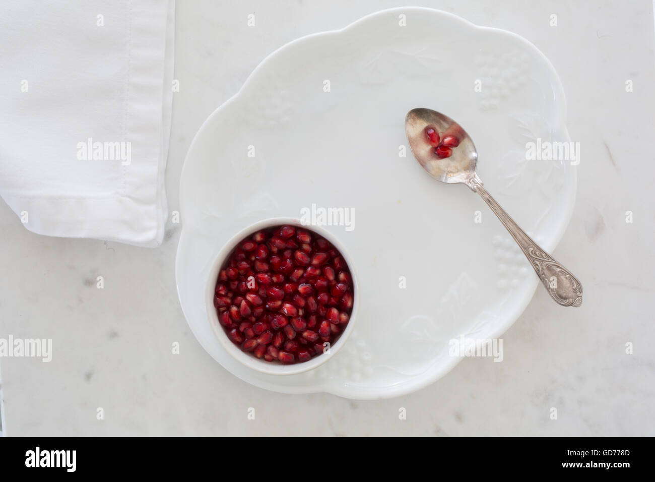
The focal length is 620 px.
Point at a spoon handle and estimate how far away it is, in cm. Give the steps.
Pixel: (537, 255)
Edge pixels: (471, 180), (579, 305)
Size in pixels = √((579 − 471)² + (305 − 180)²) = 165 px
True size ≈ 9.0 cm
Depth = focal length × true size ÷ size in pixels = 620 × 9.0 ÷ 165 = 33.8 cm
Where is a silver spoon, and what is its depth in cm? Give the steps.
Pixel: (467, 177)
Edge pixels: (410, 110), (580, 305)
Size in pixels = √((580 − 410)² + (305 − 110)²) = 259 px
True size ≈ 14.2 cm
Depth = focal length × true size ÷ size in pixels = 620 × 14.2 ÷ 259 = 34.0 cm
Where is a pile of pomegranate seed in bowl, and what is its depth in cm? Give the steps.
Pixel: (282, 297)
Edge pixels: (270, 221), (292, 372)
Size in pixels = √((292 − 270)² + (372 − 221)²) = 153 px
True size ≈ 7.9 cm
Depth = focal length × true size ÷ size in pixels = 620 × 7.9 ÷ 153 = 32.0 cm
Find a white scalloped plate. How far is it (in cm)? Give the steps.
Pixel: (385, 188)
Edge pixels: (189, 322), (552, 70)
Size in pixels = √((552 − 189)² + (322 − 70)²) = 442 px
True size ≈ 24.8 cm
Depth = focal length × true size ÷ size in pixels = 620 × 24.8 ÷ 442 = 34.8 cm
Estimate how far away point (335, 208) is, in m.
0.347
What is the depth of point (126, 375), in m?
0.367
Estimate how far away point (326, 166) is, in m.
0.348
